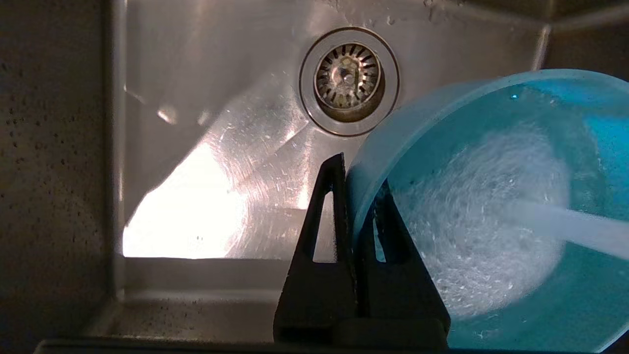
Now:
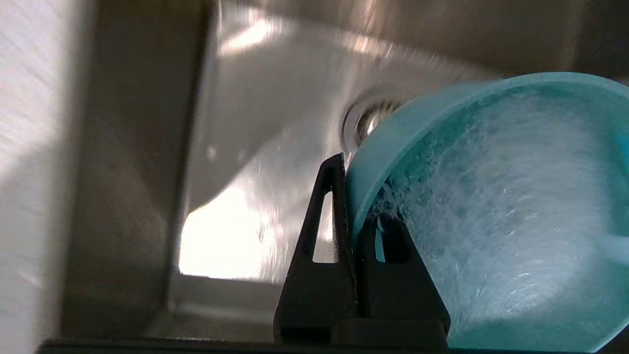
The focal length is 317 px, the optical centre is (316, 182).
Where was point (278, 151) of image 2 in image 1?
[226, 108]
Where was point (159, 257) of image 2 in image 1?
[93, 245]
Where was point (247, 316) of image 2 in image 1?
[211, 297]
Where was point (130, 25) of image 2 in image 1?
out of view
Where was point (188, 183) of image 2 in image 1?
[119, 154]
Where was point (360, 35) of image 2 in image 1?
out of view
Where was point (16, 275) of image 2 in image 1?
out of view
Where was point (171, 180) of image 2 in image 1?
[91, 154]
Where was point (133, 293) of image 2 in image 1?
[57, 295]
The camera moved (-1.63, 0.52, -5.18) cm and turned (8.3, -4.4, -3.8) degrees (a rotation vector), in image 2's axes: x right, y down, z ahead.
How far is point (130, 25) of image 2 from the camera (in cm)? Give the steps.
Match in image 1: out of view, so can't triangulate
Estimated depth ≈ 20.0 cm
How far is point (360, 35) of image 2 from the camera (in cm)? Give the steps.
Match in image 1: out of view, so can't triangulate
Estimated depth ≈ 36.1 cm
